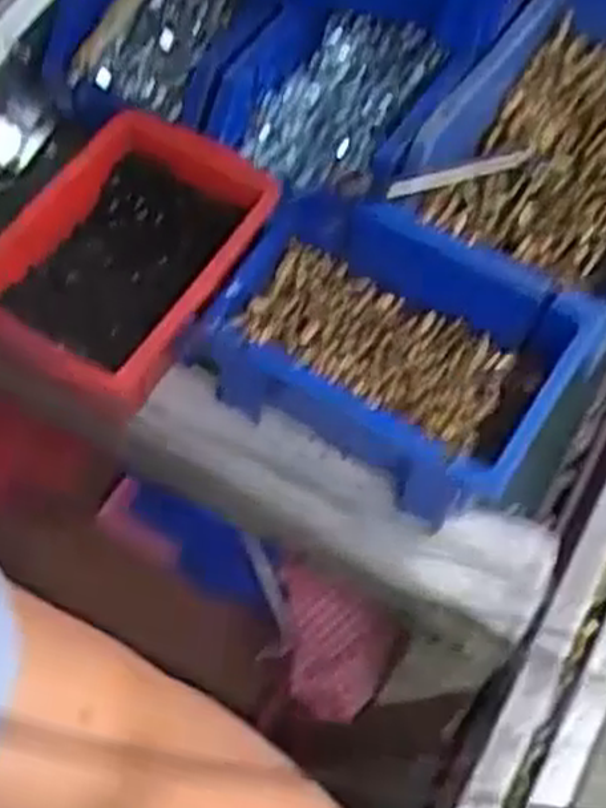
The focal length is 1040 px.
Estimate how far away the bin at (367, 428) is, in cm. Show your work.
Edges: (242, 266), (566, 444)
Physical span ≈ 16.8 cm
Span in the image = √((566 - 242)² + (444 - 266)²) = 370 px
Distance = focal length × physical span / span in the image = 1040 × 16.8 / 370 = 47.2 cm
